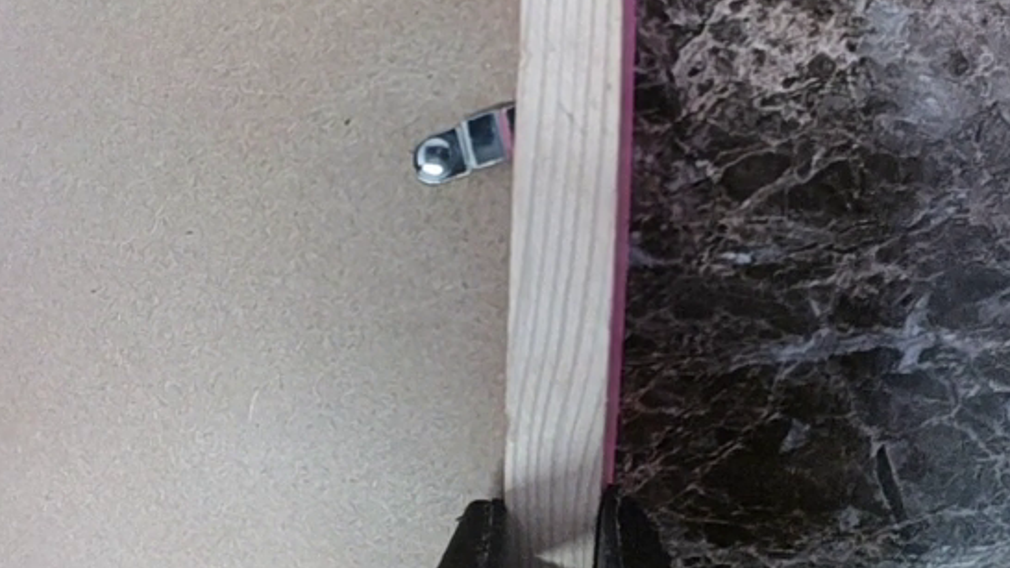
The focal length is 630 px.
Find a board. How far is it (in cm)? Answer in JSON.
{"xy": [572, 154], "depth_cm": 8.3}
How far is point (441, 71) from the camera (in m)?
0.100
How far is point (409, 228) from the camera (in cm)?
10.1
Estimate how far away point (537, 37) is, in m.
0.083
